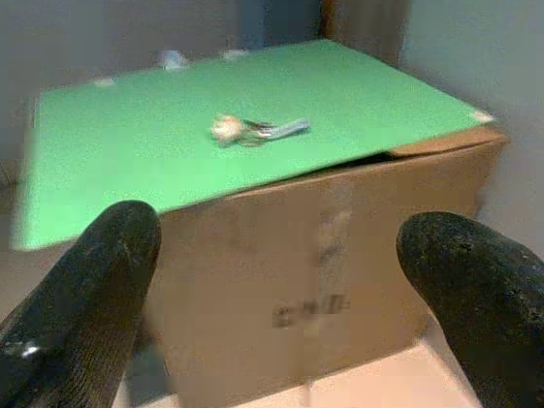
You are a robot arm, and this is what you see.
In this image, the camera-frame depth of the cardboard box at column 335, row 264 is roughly 21 inches.
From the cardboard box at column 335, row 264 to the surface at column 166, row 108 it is 13 inches.
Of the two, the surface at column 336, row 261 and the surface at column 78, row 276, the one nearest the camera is the surface at column 78, row 276.
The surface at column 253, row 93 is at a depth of 24 inches.
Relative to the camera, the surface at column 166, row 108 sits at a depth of 23 inches.
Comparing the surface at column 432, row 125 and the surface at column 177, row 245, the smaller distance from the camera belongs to the surface at column 177, row 245.
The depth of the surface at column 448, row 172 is 20 inches.
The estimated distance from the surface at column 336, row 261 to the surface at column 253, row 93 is 11 inches.
